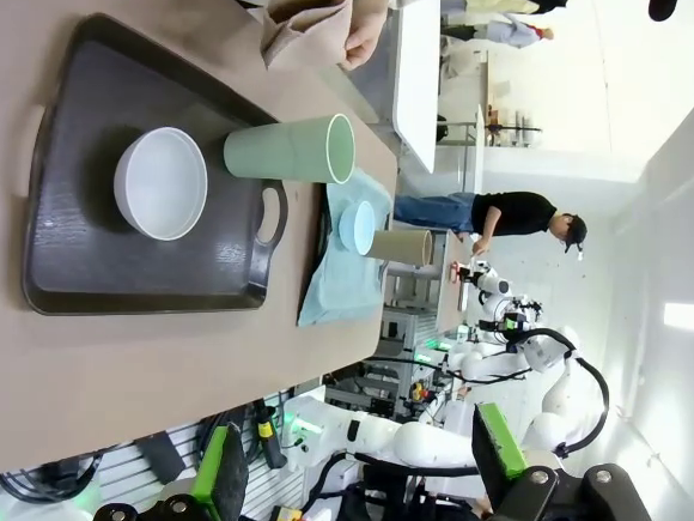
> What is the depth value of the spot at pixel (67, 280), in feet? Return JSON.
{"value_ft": 1.3}
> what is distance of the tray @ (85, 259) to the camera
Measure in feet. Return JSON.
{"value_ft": 1.3}
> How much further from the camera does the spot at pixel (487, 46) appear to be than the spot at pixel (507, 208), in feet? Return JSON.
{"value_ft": 3.1}
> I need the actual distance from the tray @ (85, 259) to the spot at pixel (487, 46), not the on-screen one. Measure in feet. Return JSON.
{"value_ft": 12.2}
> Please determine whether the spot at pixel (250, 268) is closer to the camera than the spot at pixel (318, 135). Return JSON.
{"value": false}
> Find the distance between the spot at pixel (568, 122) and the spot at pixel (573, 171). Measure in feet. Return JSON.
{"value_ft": 1.4}
